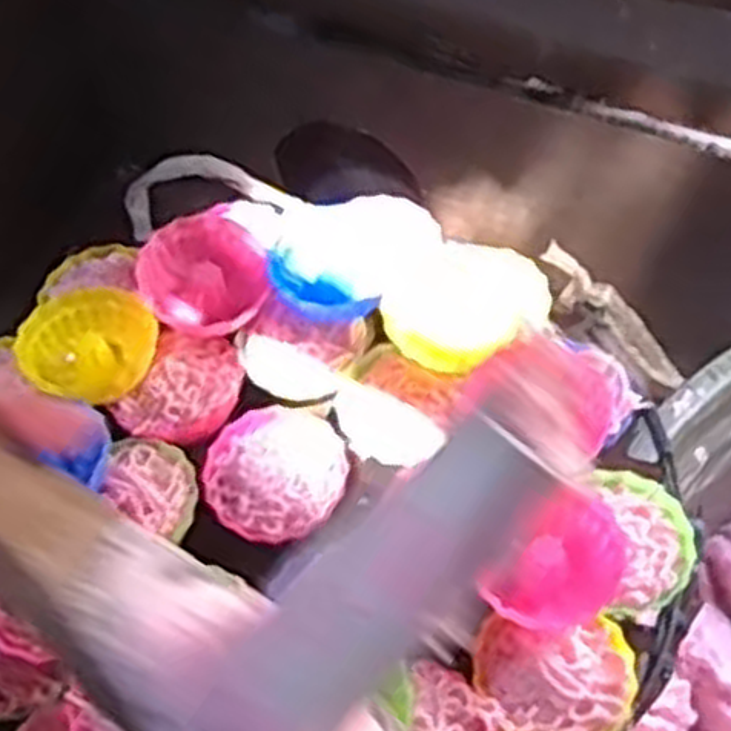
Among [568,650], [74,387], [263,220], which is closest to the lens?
[568,650]

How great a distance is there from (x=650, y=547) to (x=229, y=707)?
272 millimetres

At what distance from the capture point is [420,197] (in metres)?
0.816

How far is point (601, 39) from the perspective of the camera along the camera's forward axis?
760 millimetres

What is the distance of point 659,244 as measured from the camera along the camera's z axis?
2.376ft

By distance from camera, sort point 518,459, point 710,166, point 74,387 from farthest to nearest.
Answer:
point 710,166, point 74,387, point 518,459

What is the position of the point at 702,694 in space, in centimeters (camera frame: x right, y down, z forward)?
(18.8, 18.3, 63.6)

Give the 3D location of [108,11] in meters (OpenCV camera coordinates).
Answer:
(-0.227, -0.313, 1.018)

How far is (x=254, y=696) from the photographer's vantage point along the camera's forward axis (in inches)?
9.18

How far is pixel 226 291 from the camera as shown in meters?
0.543

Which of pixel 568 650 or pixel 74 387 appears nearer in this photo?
pixel 568 650

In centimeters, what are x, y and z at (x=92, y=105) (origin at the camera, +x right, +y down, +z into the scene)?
(-24.9, -23.9, 105.9)

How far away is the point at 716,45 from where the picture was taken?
0.737m

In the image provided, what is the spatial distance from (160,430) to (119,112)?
25.09 inches

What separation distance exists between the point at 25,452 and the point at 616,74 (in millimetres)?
605

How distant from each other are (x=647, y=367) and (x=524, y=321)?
0.131 m

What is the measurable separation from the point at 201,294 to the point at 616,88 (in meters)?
0.376

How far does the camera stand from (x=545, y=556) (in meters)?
0.443

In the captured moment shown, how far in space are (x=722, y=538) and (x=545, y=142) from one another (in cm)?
26.7

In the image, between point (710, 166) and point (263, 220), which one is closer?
point (263, 220)

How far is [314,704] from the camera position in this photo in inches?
9.10

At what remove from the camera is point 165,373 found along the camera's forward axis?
525 mm
